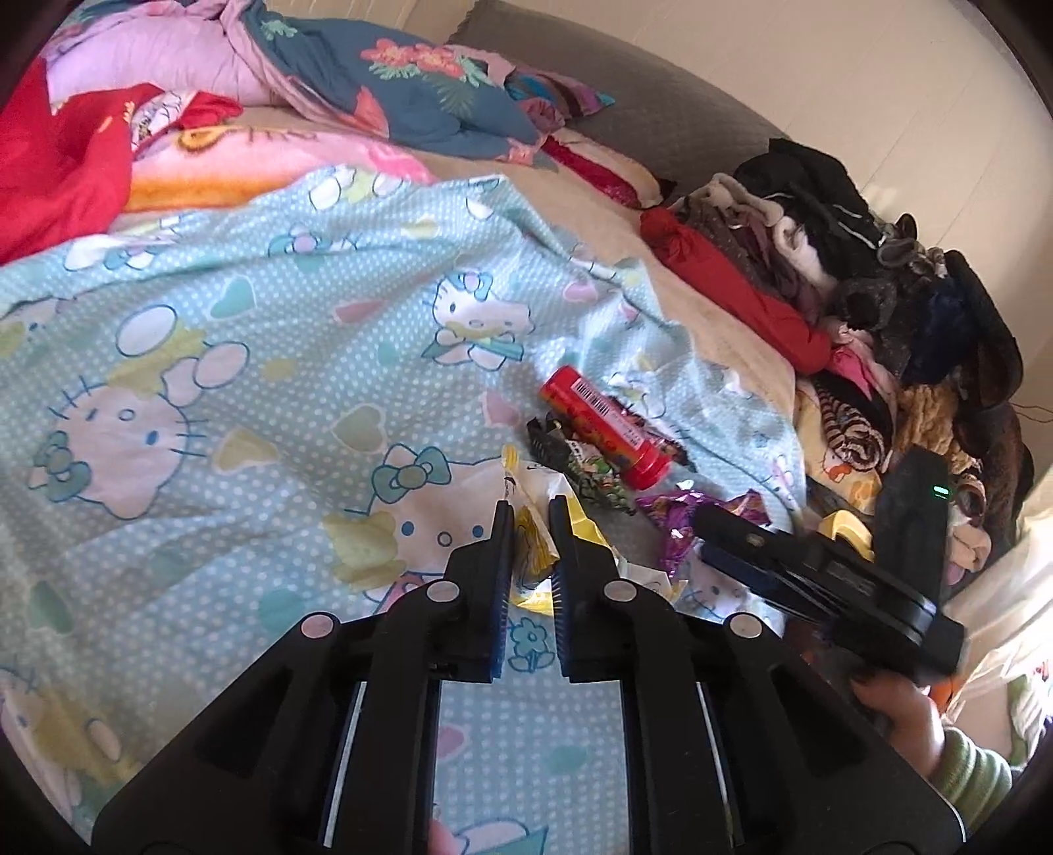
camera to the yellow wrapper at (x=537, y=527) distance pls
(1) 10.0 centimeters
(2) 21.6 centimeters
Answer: 1
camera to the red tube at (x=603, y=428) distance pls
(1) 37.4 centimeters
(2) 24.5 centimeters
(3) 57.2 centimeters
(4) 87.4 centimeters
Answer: 2
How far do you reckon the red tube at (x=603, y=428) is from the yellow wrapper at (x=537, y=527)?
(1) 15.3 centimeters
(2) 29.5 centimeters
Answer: 1
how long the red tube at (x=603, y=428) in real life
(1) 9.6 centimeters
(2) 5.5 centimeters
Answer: 1
